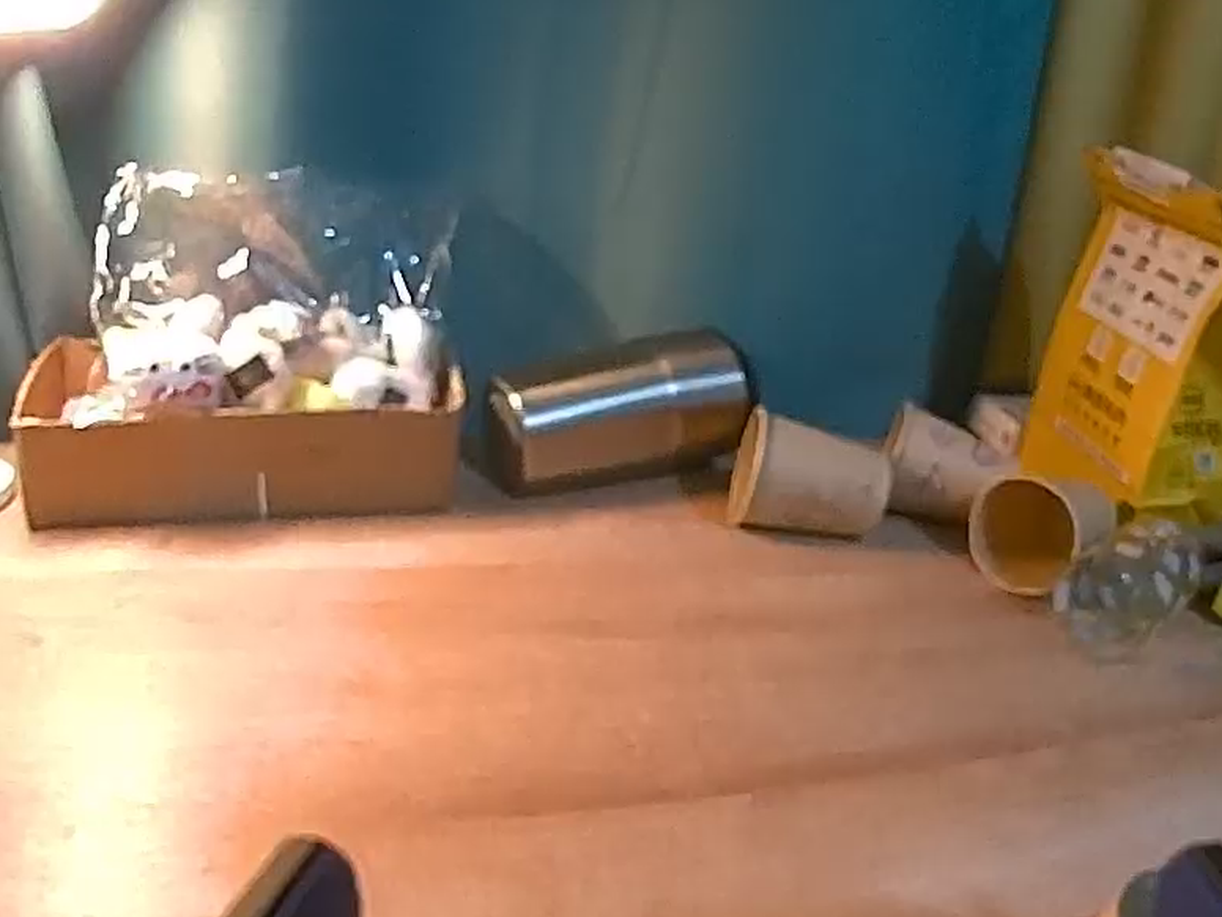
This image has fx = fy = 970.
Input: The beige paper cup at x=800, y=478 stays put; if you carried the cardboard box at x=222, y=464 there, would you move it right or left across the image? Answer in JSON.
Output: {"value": "right"}
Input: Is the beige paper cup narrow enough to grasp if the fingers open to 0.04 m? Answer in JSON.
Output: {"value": false}
